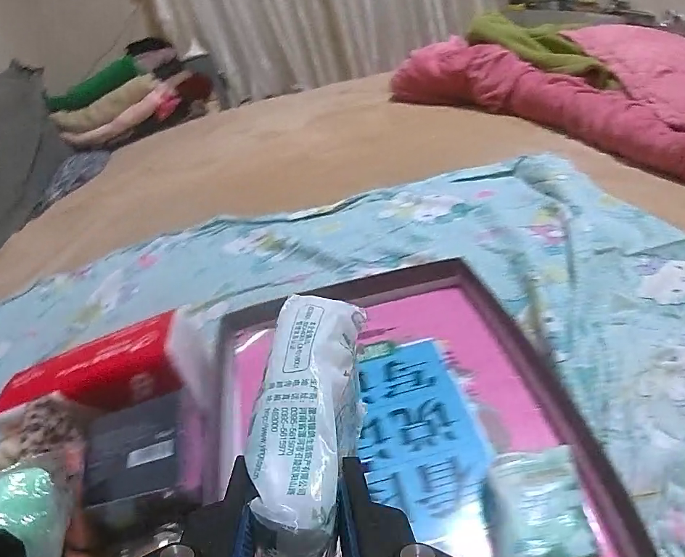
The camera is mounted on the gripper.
Is the small green packet at pixel (543, 509) more remote from the camera than the pink tray at pixel (503, 360)? True or false?
false
Measure how far the pink tray at pixel (503, 360) and the small green packet at pixel (543, 509) are from each other. Give it in inches. A rough figure will do. Just the number.
6
What's the depth of the surface at (464, 346) in this frame (inches)? A rough figure will do. Just the number.
13
